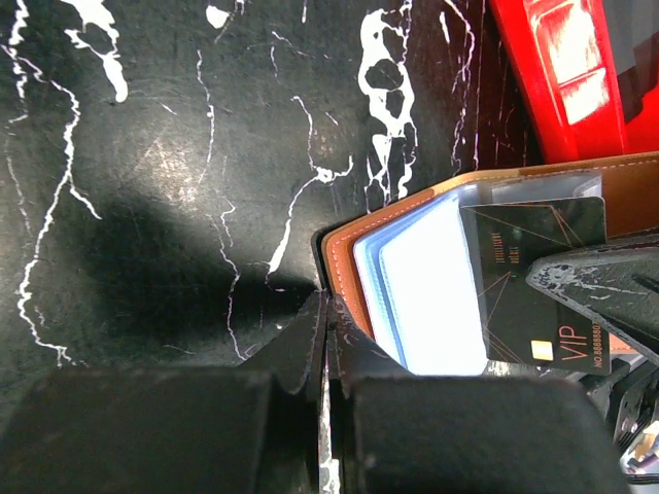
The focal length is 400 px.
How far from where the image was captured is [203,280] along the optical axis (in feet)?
0.418

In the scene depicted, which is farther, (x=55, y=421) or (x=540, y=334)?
(x=540, y=334)

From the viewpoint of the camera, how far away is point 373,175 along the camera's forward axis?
6.05 inches

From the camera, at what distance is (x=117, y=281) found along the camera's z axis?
4.49 inches

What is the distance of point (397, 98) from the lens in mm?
152

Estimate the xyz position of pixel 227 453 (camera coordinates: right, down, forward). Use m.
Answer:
(-0.008, 0.016, 0.031)

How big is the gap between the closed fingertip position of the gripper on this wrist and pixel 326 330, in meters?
0.042

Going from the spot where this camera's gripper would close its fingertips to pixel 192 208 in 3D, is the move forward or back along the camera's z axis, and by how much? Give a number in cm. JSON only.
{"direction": "back", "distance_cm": 2.9}

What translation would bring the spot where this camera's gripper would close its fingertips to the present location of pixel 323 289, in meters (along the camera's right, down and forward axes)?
(-0.001, -0.005, 0.004)

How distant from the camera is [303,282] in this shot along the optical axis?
5.81 inches

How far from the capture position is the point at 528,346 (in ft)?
0.612

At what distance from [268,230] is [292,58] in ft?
0.182

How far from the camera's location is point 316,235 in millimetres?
146

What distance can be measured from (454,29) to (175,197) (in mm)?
127

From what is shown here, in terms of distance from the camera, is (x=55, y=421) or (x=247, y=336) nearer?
(x=55, y=421)

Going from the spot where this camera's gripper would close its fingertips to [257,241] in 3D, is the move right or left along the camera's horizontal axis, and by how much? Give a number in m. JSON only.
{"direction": "left", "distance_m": 0.022}

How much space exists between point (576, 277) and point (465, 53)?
0.101 metres

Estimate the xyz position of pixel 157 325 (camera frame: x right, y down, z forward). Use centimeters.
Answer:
(-5.3, 2.3, 12.3)

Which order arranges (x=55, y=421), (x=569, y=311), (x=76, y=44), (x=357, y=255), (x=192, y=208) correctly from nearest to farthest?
(x=55, y=421) → (x=76, y=44) → (x=192, y=208) → (x=357, y=255) → (x=569, y=311)

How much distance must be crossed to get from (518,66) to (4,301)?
18.1 centimetres

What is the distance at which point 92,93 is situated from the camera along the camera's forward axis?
0.331 feet

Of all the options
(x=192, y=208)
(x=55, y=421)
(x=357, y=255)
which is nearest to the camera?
(x=55, y=421)

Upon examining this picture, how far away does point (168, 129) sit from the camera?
112mm

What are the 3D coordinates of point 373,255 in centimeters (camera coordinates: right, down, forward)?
(1.6, 0.2, 14.9)

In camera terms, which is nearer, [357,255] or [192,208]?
[192,208]

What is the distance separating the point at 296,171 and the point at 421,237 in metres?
0.059

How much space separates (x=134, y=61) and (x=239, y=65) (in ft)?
0.094
